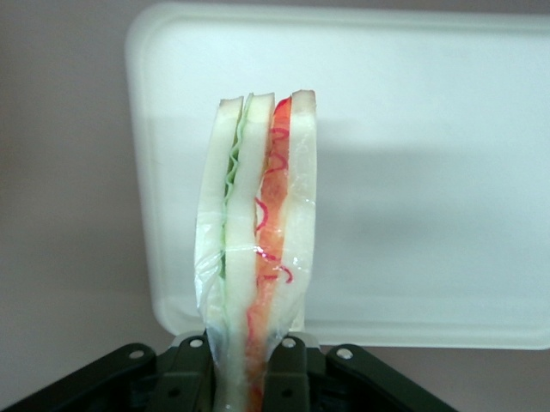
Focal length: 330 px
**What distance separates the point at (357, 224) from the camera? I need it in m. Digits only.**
0.273

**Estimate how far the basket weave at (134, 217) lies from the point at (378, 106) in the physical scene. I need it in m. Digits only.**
No basket weave in this image.

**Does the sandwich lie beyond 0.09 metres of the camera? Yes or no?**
Yes.

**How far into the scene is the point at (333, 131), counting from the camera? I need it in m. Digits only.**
0.249

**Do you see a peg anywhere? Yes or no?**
No.

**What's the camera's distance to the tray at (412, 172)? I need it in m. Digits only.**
0.259

